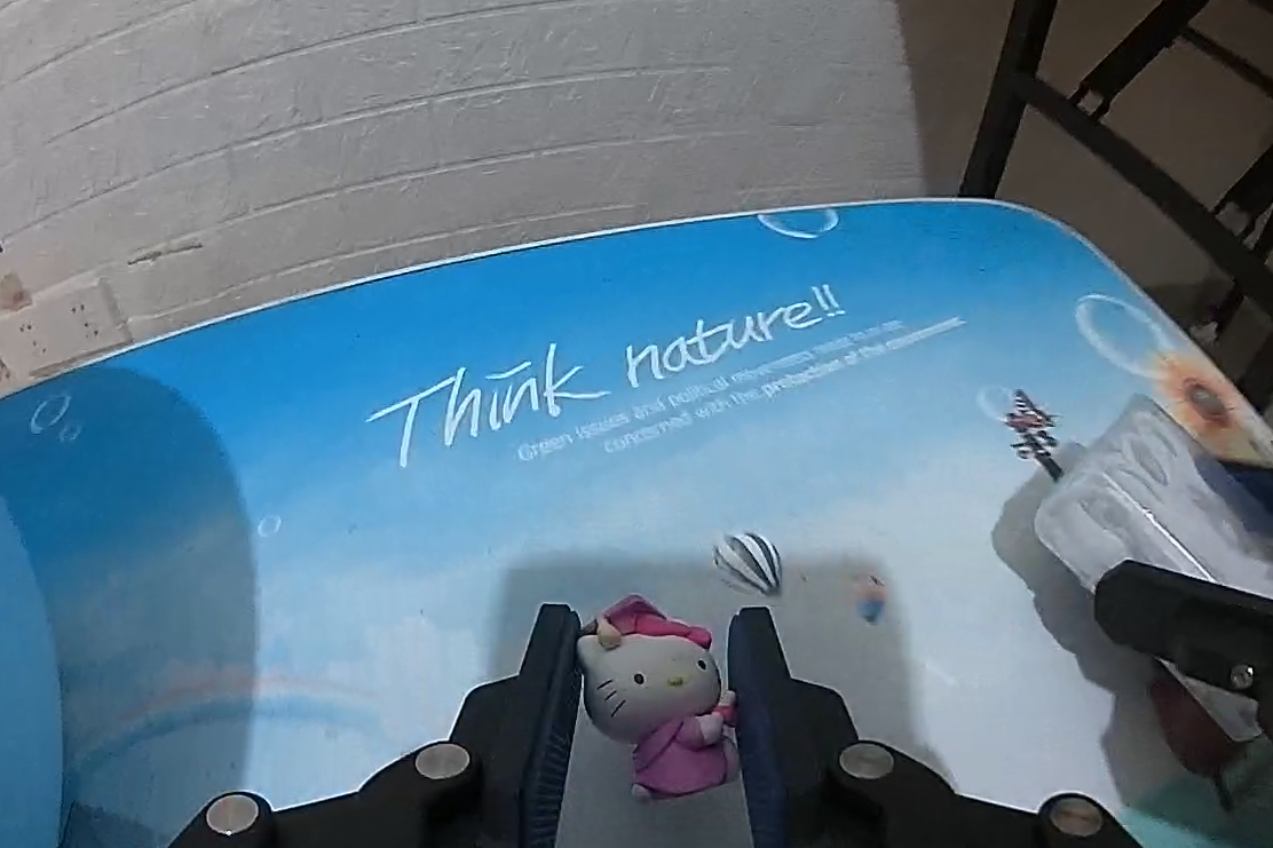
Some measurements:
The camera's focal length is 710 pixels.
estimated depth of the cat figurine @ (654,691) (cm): 10.8
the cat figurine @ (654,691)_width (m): 0.022
